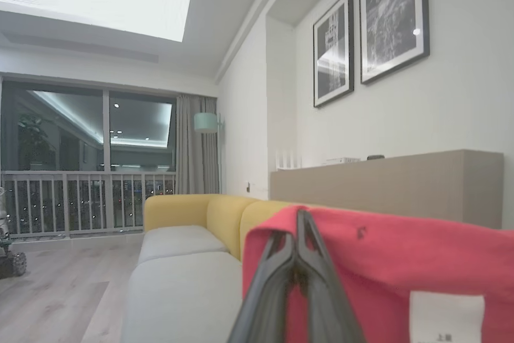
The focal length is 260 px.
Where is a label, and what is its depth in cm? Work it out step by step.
Location: (448, 332)
Edge pixels: (410, 332), (481, 332)
Size in pixels = 481 − 410 = 71 px
True size ≈ 2.6 cm
Depth = focal length × true size / size in pixels = 260 × 2.6 / 71 = 9.5 cm
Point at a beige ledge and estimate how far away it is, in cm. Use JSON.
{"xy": [392, 180], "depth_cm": 101.0}
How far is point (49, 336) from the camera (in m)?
1.279
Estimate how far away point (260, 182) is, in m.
2.292
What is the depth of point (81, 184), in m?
3.316
